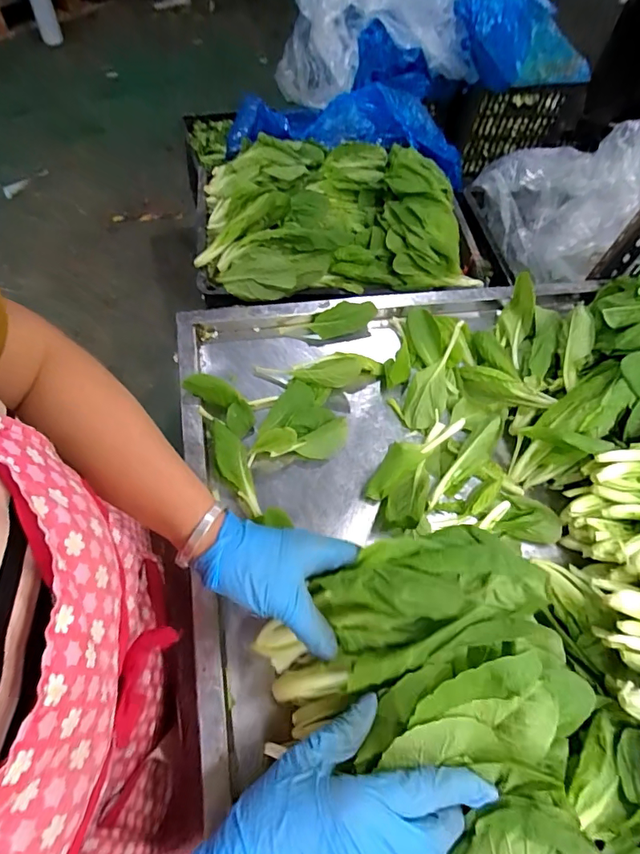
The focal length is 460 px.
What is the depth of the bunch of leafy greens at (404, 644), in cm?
30.6
